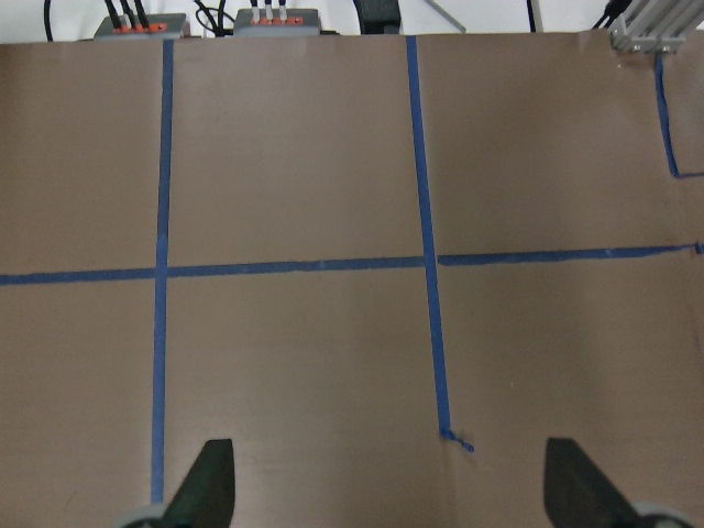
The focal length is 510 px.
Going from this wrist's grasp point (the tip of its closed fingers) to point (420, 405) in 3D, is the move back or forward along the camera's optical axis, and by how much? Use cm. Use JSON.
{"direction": "forward", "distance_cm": 28.8}

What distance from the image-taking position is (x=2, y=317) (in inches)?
17.67

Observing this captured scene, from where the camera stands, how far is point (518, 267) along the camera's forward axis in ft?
1.51

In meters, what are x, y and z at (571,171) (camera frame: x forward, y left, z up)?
(0.469, -0.199, 0.088)

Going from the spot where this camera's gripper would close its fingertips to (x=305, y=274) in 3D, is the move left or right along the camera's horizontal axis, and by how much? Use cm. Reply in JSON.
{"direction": "left", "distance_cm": 5.7}

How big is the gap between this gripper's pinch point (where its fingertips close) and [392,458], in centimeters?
30.6

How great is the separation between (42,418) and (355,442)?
273 millimetres

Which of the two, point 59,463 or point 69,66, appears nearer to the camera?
point 59,463

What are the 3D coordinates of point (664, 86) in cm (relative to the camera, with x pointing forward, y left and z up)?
(48.0, -29.3, 17.0)

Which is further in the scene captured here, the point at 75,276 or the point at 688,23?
the point at 688,23

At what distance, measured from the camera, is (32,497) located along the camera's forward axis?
1.424ft

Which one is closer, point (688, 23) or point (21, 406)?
point (21, 406)

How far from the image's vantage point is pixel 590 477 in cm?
12.1

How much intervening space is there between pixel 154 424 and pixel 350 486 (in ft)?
0.59

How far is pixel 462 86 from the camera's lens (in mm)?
475

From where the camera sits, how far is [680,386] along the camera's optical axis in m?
0.45

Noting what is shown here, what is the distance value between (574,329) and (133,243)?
0.40m

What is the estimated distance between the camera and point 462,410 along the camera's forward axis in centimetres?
44.9

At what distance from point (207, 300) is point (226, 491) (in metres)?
0.33

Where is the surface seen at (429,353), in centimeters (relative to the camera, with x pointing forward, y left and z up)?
(45.3, -6.6, -7.8)

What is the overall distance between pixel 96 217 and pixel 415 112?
0.30 metres

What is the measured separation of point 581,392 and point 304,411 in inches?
9.68

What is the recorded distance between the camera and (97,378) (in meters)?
0.45

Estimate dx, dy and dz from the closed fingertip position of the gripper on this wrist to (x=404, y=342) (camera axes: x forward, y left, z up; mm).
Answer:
(293, -32, -10)

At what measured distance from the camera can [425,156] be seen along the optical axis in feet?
1.53
